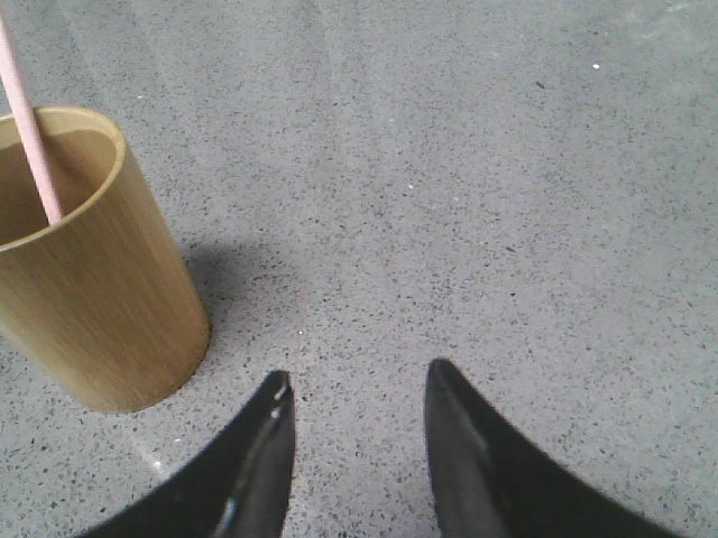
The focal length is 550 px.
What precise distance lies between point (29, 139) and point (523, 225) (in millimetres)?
268

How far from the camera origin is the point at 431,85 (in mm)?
445

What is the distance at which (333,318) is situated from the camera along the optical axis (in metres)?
0.31

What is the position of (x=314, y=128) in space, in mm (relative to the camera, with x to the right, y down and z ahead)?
(-31, -97, 418)

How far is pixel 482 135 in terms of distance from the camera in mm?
405

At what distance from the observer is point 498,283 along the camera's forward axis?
1.053ft

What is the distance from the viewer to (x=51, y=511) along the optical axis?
252 millimetres

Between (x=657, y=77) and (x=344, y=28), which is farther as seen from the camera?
(x=344, y=28)

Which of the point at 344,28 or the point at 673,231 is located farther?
the point at 344,28

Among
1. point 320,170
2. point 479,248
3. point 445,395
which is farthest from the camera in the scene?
point 320,170

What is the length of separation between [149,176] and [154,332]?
0.18 meters

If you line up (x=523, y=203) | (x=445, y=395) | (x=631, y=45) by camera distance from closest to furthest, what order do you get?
1. (x=445, y=395)
2. (x=523, y=203)
3. (x=631, y=45)

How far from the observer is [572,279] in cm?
32.0

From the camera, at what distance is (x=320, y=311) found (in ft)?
1.03

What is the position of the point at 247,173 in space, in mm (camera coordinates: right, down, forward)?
(-76, -59, 390)

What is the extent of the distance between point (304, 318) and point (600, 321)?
16.2 cm

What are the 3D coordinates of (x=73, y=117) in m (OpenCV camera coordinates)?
(-0.117, -0.058, 0.232)

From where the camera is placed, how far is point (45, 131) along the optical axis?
0.772ft

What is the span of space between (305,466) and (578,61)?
385mm

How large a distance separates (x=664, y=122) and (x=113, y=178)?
37.7cm

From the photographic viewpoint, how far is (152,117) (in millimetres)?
434

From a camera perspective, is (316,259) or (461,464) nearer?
(461,464)

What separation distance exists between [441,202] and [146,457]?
8.94 inches
